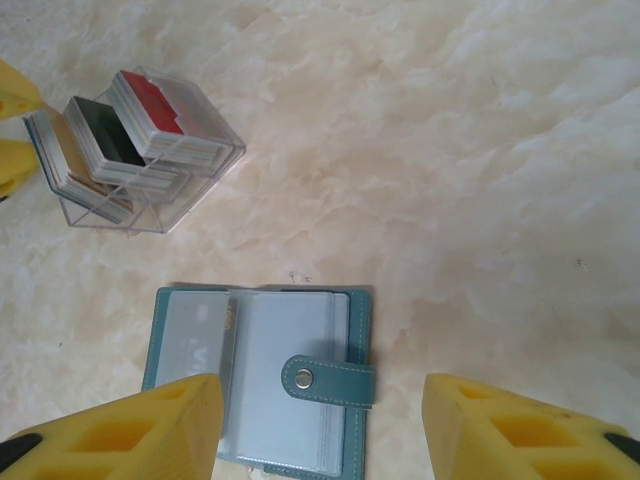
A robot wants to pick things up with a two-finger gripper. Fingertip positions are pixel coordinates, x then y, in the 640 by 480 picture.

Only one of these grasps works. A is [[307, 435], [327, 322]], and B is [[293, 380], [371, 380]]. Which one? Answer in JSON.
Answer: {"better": "A", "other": "slips"}

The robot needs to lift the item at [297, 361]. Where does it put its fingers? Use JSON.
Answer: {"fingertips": [[324, 424], [337, 337]]}

